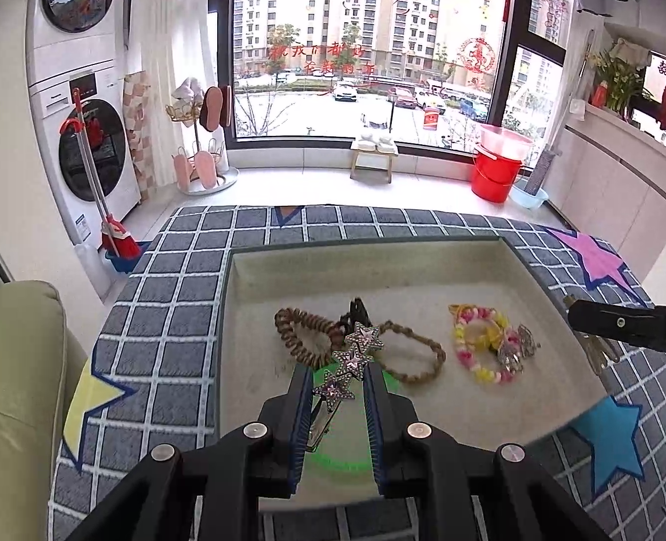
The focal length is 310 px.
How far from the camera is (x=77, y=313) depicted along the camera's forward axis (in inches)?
28.62

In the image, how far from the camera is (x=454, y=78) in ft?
5.152

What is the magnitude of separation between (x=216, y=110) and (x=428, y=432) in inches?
65.46

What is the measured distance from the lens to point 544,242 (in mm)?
378

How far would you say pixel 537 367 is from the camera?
0.703 ft

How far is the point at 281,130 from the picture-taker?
183.5cm

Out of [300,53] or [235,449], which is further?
[300,53]

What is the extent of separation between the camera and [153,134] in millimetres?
1412

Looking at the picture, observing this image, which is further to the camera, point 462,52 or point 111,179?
point 462,52

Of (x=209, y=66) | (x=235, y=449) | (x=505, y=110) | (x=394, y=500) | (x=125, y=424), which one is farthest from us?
(x=505, y=110)

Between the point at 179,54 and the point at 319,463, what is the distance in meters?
1.955

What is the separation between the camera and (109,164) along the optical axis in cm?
116.8

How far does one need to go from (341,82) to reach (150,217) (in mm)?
1359

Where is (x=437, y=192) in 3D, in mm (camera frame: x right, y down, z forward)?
(628, -484, 1747)

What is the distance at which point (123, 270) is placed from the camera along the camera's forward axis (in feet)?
3.496

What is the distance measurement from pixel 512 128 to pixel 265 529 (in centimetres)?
234.9

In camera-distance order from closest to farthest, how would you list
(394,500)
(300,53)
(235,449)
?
(235,449)
(394,500)
(300,53)

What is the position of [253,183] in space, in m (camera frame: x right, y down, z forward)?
(-0.464, -0.510, 1.696)

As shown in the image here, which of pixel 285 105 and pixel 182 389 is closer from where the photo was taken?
pixel 182 389

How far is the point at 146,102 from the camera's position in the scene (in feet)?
4.098

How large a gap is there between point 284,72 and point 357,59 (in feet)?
1.461

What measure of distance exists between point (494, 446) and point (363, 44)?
77.72 inches

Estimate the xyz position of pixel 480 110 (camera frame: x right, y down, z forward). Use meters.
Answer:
(0.982, -1.101, 1.690)
